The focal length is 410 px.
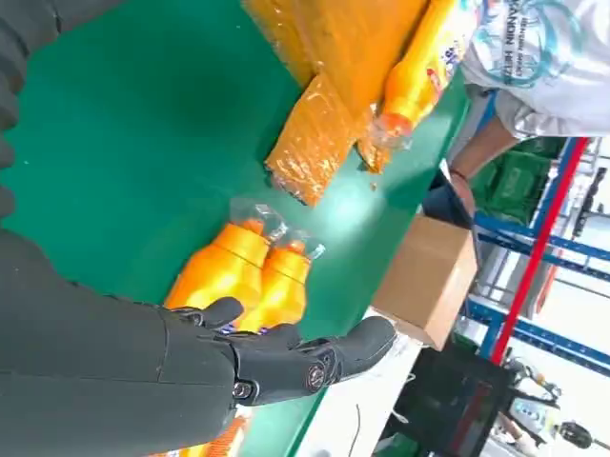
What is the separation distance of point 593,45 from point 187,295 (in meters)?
0.675

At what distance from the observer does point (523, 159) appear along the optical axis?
235.5 centimetres

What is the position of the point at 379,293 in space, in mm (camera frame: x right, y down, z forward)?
(143, 126, 798)

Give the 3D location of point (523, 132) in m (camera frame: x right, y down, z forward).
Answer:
(0.432, -0.189, 0.823)

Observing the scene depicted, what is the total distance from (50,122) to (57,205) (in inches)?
2.21

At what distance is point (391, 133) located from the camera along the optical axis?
54.6cm

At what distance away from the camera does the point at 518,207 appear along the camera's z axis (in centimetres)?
232.3

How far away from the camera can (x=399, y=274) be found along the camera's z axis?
79.4 centimetres

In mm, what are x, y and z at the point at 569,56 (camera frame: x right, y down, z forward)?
(406, -265, 640)

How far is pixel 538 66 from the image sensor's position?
0.671m

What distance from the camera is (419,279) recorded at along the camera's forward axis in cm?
77.4

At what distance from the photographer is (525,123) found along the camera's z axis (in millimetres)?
806

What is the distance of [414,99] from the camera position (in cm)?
53.2

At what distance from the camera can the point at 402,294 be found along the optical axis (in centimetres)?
77.7
